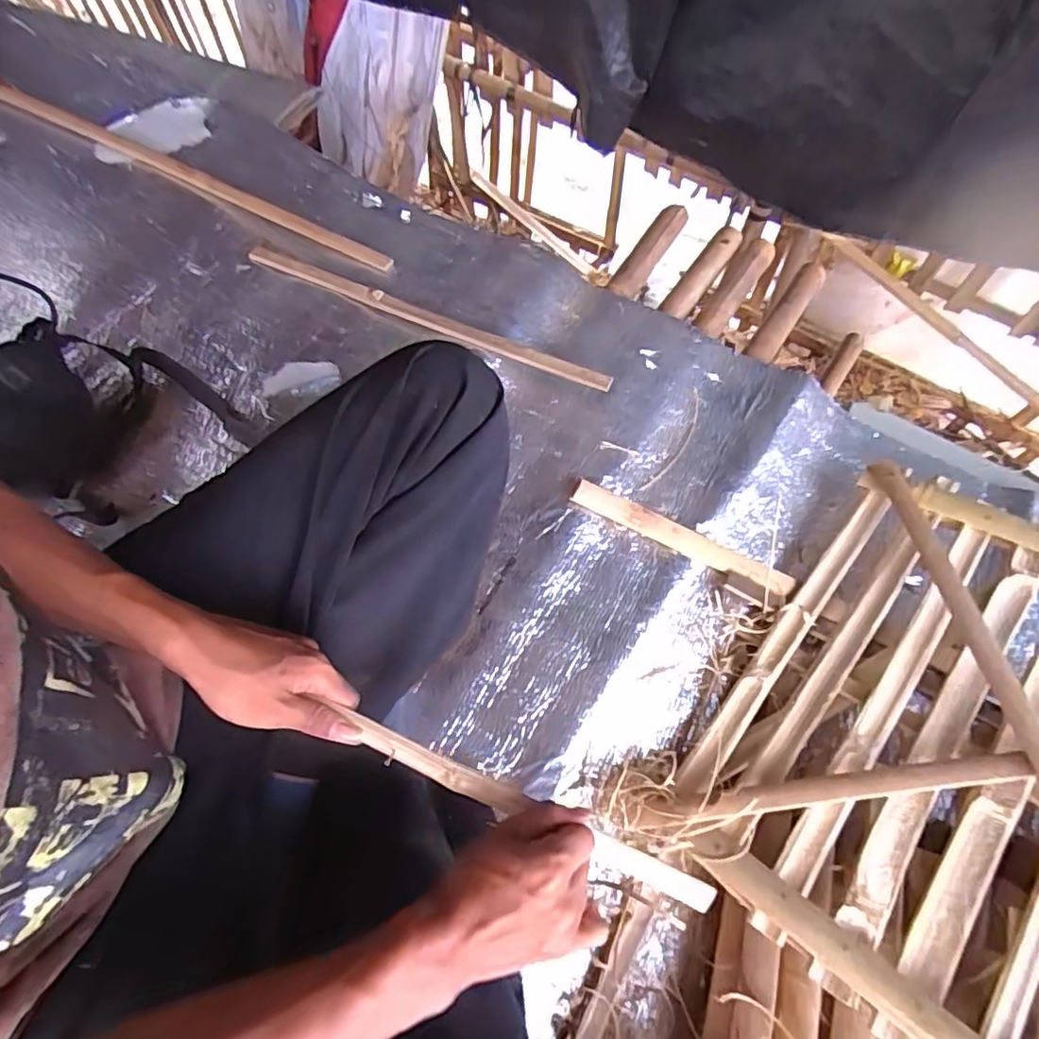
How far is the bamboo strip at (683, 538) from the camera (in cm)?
63.6
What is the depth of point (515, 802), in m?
0.41
